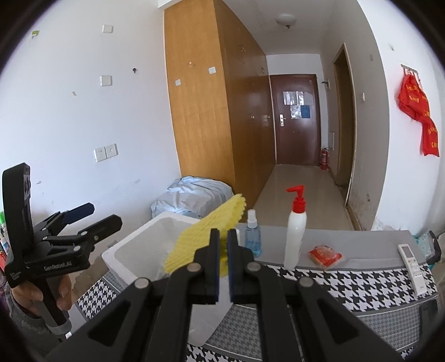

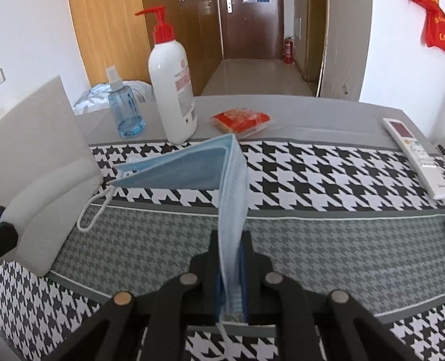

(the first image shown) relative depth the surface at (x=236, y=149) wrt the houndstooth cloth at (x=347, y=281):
1.22 m
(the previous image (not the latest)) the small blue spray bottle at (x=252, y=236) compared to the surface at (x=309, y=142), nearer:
the small blue spray bottle at (x=252, y=236)
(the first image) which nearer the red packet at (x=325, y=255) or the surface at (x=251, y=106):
the red packet at (x=325, y=255)
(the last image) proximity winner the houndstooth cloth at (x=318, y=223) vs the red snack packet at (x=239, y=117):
the houndstooth cloth
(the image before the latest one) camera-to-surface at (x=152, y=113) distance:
1.28 m
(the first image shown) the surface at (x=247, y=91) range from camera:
1.71 m
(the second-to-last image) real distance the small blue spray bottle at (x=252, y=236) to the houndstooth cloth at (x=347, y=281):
0.27 m
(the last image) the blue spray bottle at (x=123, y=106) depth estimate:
0.31 m
